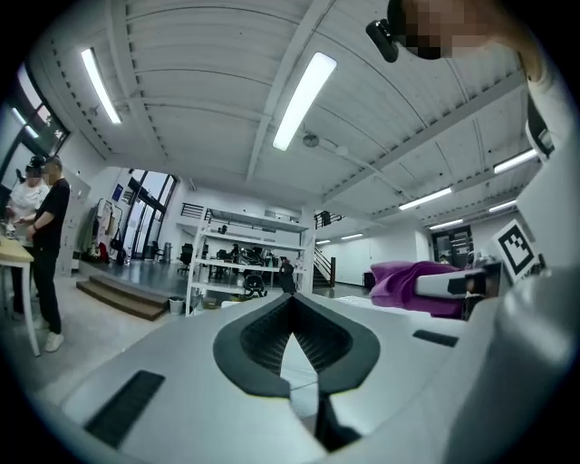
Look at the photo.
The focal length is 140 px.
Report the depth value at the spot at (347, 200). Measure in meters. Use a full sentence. The spot at (347, 200) is at a depth of 3.54 m.
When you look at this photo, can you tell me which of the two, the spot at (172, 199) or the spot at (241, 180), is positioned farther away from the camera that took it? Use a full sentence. Of the two, the spot at (172, 199) and the spot at (241, 180), the farther is the spot at (172, 199).
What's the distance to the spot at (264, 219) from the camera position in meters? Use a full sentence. The image puts the spot at (264, 219) at a depth of 2.37 m.
